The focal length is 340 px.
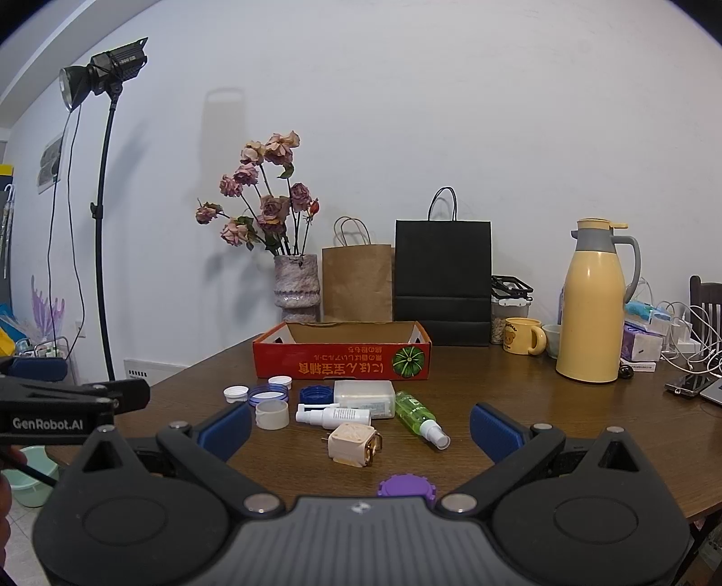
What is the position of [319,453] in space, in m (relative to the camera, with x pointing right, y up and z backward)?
(-0.050, -0.148, -0.366)

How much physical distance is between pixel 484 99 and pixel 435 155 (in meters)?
0.27

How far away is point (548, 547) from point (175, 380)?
27.28 inches

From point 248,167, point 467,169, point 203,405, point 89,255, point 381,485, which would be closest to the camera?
point 381,485

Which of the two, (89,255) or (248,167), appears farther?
(89,255)

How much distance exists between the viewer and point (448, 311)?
851mm

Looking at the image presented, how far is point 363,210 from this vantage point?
0.96m

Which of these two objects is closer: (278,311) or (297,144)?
(297,144)

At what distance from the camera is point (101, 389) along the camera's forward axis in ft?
0.41

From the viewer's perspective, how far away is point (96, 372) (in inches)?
51.48

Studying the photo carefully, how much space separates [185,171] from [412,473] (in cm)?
125.1

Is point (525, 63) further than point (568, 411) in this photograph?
Yes

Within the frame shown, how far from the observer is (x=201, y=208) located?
0.86m

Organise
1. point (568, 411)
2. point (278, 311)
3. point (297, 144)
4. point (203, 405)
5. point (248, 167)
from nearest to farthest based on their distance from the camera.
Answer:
point (568, 411), point (203, 405), point (297, 144), point (248, 167), point (278, 311)

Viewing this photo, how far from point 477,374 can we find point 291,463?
1.364 ft

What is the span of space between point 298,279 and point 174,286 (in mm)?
583

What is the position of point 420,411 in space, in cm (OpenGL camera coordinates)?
(7.3, -10.8, -40.8)

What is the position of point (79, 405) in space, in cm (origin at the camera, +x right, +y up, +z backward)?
(-12.6, -3.5, -10.6)

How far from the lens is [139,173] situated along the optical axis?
1.07 metres

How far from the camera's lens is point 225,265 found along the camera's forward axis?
1.07 m

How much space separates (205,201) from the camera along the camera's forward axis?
1.04 metres

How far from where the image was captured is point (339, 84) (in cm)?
88.8

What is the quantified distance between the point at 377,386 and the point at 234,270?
79.7cm
